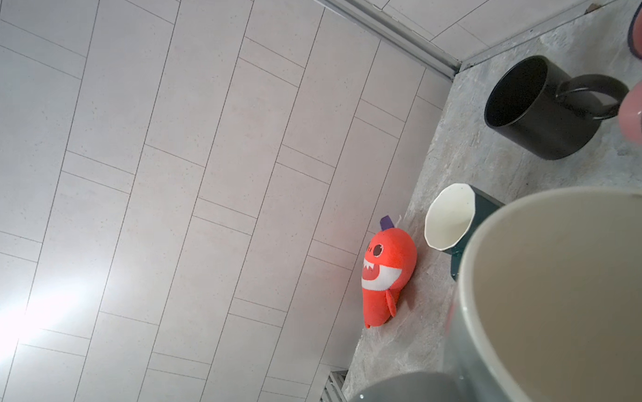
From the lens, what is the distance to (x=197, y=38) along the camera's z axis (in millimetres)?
652

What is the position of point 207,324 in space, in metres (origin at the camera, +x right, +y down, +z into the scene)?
(-0.261, 0.265, 0.686)

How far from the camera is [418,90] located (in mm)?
765

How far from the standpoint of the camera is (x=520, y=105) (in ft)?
1.416

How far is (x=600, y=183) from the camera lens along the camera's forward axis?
1.173 feet

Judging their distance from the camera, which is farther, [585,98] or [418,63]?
[418,63]

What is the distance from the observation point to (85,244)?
62.1cm

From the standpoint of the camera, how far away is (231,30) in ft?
2.186

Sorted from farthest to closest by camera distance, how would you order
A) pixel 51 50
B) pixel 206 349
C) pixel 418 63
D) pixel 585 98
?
pixel 418 63
pixel 206 349
pixel 51 50
pixel 585 98

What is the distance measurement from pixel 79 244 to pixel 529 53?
2.875 feet

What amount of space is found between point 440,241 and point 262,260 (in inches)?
16.80

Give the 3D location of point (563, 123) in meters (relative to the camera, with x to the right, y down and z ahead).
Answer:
(0.280, -0.081, 0.378)

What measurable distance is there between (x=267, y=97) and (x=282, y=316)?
0.460 meters

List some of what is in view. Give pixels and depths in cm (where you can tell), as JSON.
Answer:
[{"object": "upright black mug", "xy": [534, 108], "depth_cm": 36.9}, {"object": "handle", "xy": [373, 400]}, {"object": "grey mug", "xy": [601, 335]}]

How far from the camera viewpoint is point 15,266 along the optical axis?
59.3 centimetres

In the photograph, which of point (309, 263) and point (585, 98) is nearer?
point (585, 98)

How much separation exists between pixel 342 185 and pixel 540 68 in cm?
42.0

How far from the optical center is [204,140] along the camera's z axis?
0.664m
